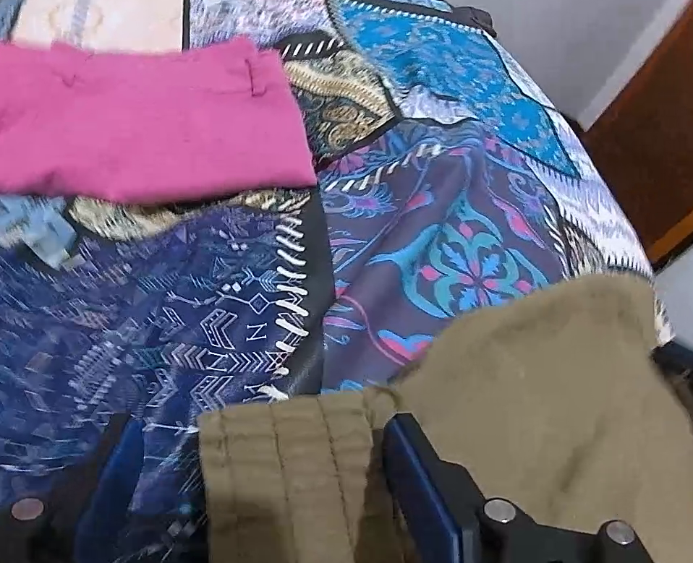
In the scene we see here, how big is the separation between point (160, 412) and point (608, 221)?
442 mm

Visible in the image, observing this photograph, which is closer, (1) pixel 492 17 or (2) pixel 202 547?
(2) pixel 202 547

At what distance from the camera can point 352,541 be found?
0.097m

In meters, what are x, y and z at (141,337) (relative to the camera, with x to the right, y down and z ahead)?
(-0.082, 0.022, 0.164)

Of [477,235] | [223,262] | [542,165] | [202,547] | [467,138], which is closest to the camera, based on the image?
[202,547]

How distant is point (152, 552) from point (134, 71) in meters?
0.334

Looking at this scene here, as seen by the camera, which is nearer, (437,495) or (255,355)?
(437,495)

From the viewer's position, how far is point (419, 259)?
19.9cm

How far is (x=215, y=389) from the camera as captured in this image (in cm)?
14.9

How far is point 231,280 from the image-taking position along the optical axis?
0.188 m

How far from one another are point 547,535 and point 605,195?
1.491 feet

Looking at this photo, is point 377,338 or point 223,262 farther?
point 223,262

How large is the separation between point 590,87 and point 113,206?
242.5cm

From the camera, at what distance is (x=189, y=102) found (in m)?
0.293

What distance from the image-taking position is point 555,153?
1.436 ft

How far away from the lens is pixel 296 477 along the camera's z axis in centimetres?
10.6

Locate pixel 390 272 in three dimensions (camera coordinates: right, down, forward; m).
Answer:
(0.019, -0.004, 0.185)

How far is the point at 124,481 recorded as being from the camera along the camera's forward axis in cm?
8.4

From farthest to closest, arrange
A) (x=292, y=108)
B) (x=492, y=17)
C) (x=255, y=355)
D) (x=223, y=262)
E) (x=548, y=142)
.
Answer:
(x=492, y=17)
(x=548, y=142)
(x=292, y=108)
(x=223, y=262)
(x=255, y=355)

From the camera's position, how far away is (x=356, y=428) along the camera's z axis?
0.117 metres

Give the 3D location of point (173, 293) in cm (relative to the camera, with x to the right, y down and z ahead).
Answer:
(-7.3, 0.5, 17.8)

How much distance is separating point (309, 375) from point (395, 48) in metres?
0.403

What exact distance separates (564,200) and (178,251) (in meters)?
0.326
